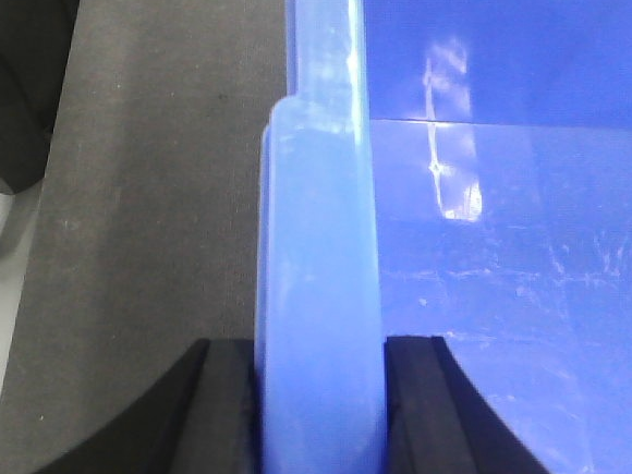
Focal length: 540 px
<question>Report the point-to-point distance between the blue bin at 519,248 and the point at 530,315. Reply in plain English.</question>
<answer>About 1.4in, straight-line.</answer>
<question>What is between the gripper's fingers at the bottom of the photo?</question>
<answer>the rim of a blue plastic container</answer>
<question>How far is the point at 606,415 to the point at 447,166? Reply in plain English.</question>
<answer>It comes to 5.9in.</answer>
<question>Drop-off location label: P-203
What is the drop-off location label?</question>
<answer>P-203</answer>
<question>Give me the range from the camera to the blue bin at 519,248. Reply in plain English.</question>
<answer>11.4in, roughly.</answer>
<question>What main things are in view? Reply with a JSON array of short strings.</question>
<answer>["blue plastic container", "dark grey surface", "black gripper fingers", "black object at top left"]</answer>
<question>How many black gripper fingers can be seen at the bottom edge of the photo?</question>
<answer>two</answer>
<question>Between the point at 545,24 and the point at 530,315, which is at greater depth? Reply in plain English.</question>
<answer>The point at 530,315, by depth.</answer>
